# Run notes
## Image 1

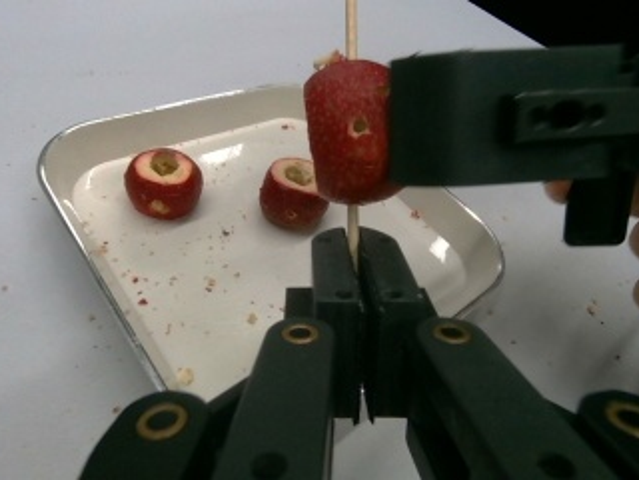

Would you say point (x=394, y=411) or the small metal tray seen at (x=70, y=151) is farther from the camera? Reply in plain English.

Looks like the small metal tray seen at (x=70, y=151).

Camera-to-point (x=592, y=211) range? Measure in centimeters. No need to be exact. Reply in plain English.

Point (x=592, y=211) sits about 13 centimeters away.

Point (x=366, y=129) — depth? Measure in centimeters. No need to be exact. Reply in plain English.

Estimated at 7 centimeters.

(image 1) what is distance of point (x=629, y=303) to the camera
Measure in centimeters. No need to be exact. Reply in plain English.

About 21 centimeters from the camera.

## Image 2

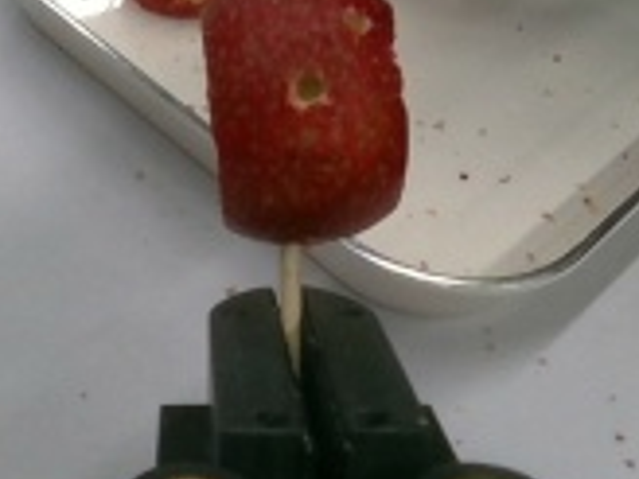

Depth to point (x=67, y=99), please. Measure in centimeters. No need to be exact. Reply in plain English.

I'd say 18 centimeters.

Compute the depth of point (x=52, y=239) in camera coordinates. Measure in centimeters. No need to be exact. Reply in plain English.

It's roughly 15 centimeters from the lens.

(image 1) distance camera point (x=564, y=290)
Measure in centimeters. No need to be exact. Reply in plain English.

Its depth is about 21 centimeters.

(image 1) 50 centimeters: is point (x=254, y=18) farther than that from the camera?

no

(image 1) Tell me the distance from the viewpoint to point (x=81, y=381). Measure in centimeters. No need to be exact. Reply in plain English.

Maybe 13 centimeters.

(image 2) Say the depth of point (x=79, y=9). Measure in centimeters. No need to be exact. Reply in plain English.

About 19 centimeters.

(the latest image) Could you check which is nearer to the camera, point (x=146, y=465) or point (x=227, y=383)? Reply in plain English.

It looks like point (x=227, y=383) is nearer.

